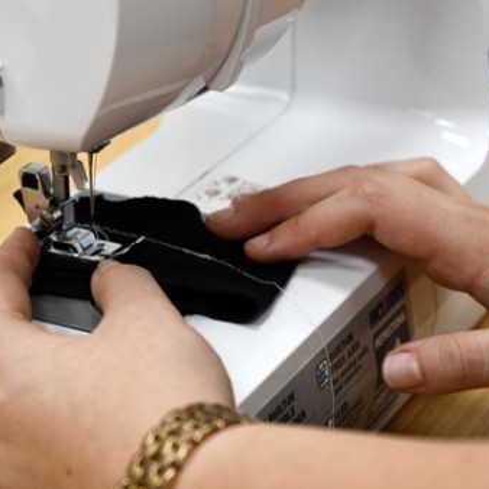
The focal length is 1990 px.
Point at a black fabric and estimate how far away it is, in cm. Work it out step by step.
Position in the image: (171, 264)
Edges: (44, 252), (287, 281)
Apparent size = √((287 − 44)² + (281 − 252)²) = 245 px
Actual size ≈ 7.8 cm
Distance = focal length × actual size / apparent size = 1990 × 7.8 / 245 = 63.4 cm
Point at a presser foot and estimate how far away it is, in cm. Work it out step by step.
Position in the image: (80, 245)
Edges: (41, 239), (119, 251)
Apparent size = √((119 − 41)² + (251 − 239)²) = 79 px
Actual size ≈ 2.5 cm
Distance = focal length × actual size / apparent size = 1990 × 2.5 / 79 = 63.0 cm
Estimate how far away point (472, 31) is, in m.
0.72
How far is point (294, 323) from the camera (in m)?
0.62
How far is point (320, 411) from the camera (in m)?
0.63
